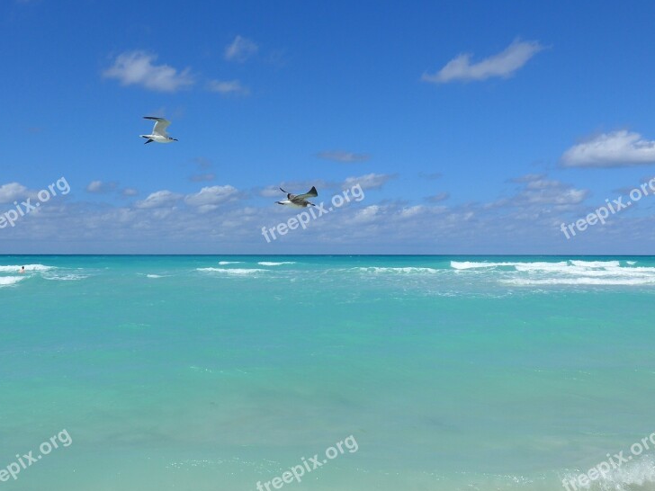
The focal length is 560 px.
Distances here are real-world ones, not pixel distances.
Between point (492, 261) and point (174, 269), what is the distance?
40841 millimetres

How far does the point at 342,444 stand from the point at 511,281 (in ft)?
87.3

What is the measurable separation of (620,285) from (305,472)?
28.5 metres

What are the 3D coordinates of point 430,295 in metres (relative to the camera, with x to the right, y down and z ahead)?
(4.29, 2.08, 23.14)

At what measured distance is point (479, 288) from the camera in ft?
87.2

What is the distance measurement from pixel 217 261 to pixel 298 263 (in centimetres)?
2151

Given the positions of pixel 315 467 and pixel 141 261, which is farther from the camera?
pixel 141 261

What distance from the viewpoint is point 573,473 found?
577 cm

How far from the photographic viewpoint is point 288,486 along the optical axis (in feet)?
18.6

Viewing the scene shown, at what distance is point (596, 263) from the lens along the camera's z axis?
6295 centimetres

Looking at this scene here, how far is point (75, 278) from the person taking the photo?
33.6 m

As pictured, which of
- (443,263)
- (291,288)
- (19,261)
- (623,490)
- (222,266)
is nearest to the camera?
(623,490)

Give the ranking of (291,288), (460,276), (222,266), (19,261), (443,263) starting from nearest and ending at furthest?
1. (291,288)
2. (460,276)
3. (222,266)
4. (443,263)
5. (19,261)

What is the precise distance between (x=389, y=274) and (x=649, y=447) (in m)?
32.2

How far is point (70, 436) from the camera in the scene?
22.9 ft

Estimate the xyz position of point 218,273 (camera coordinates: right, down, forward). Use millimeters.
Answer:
(-7963, 2069, 40579)

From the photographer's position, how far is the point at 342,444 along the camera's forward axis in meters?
6.63

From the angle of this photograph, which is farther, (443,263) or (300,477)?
(443,263)

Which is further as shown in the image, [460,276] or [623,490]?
[460,276]

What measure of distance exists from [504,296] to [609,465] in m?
17.3

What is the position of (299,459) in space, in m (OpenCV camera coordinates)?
(-0.32, 2.39, 6.25)

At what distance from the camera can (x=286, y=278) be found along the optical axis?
34.3 meters

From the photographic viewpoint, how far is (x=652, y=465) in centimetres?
587
